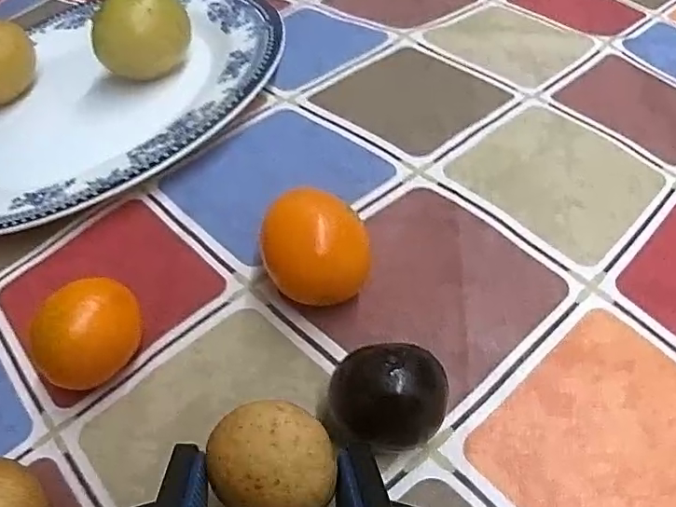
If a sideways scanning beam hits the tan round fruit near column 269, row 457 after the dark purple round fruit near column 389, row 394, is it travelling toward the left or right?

left

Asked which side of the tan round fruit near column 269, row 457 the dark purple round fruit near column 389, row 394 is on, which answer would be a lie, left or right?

left

